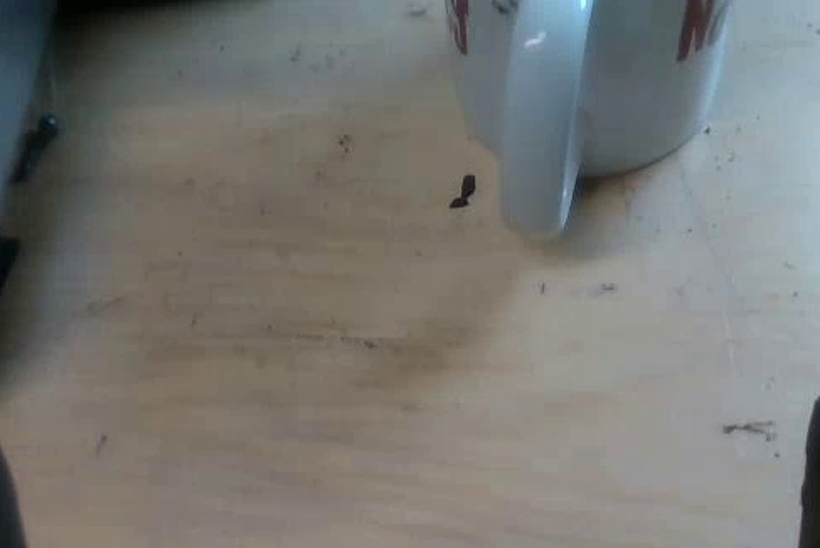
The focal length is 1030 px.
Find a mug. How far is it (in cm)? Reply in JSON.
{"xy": [637, 48], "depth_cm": 26.1}
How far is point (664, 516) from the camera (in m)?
0.244
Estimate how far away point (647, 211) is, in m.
0.294
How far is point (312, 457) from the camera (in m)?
0.263
